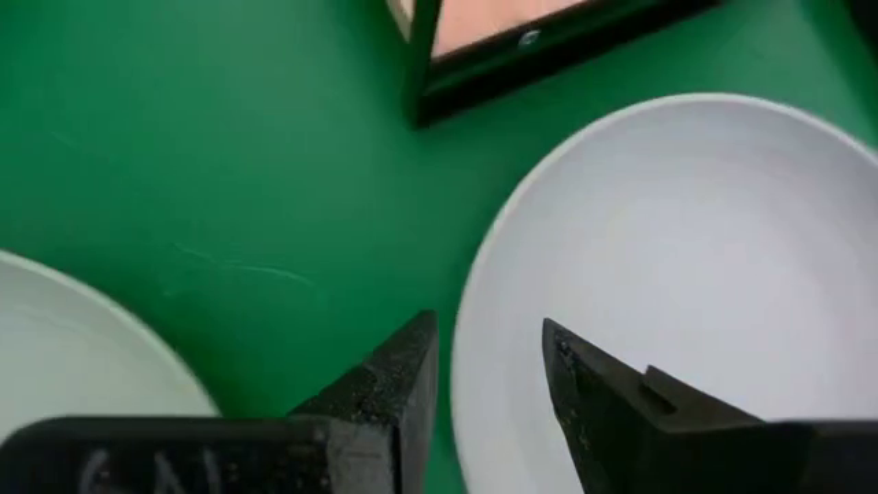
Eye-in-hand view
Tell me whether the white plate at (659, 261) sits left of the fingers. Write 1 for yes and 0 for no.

0

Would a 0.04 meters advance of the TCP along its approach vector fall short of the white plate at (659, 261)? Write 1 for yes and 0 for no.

1

